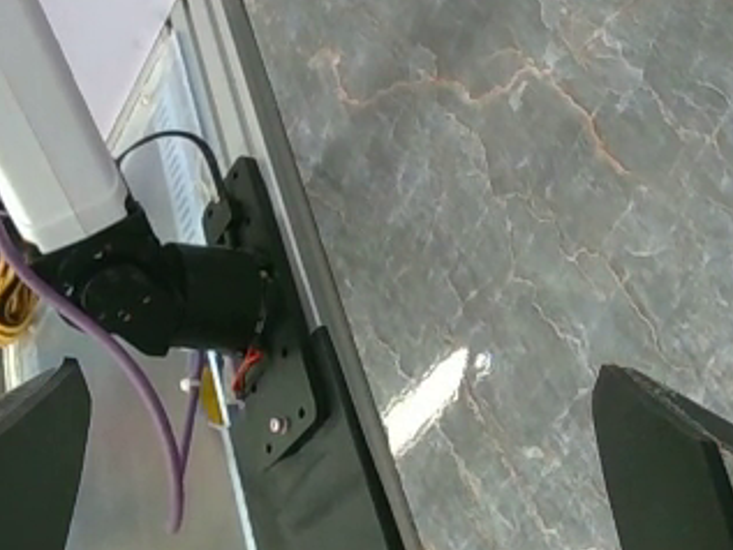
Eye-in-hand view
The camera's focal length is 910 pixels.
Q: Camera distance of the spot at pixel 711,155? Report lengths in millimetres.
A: 320mm.
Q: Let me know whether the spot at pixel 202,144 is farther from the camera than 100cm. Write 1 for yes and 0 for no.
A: 0
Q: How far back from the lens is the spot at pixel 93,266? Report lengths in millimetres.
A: I'd say 458mm.
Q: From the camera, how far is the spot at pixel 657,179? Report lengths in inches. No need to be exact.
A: Somewhere near 13in.
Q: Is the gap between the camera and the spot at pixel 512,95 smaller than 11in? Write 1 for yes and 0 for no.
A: 0
